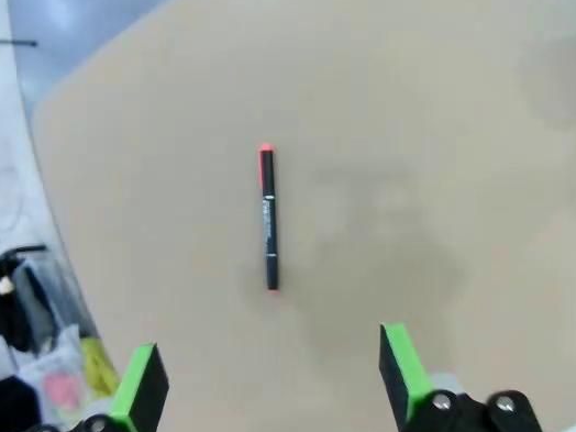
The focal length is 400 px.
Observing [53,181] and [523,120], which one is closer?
[523,120]

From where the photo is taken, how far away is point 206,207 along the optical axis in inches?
15.08

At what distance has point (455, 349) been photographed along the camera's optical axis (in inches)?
13.00

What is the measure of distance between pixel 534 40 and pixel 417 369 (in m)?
0.355

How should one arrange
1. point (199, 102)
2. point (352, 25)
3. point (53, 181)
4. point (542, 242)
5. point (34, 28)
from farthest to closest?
point (34, 28)
point (53, 181)
point (199, 102)
point (352, 25)
point (542, 242)

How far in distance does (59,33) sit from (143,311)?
5.915 ft

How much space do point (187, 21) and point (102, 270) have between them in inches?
11.51

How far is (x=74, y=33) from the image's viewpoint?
1553mm

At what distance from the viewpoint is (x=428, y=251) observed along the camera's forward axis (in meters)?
0.336

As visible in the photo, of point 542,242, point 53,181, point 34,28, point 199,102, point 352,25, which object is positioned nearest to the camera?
point 542,242

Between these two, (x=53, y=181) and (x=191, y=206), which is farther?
(x=53, y=181)

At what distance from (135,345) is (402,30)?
42.7 centimetres

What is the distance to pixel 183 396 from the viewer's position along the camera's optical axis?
1.284 feet

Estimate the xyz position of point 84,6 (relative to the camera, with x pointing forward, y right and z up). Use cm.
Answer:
(154.8, -95.4, 101.8)

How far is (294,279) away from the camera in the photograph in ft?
1.194

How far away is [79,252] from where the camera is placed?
16.59 inches

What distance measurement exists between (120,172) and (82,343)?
1.187m

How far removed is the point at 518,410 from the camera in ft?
0.276

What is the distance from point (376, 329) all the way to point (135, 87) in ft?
1.157

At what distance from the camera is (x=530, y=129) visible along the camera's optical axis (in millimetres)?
313

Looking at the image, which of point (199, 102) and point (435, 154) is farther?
point (199, 102)

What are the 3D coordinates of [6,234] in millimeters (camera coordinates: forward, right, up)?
(1625, -1387, -79)

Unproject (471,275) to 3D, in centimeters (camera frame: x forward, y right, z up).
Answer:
(32.7, 16.3, -5.1)
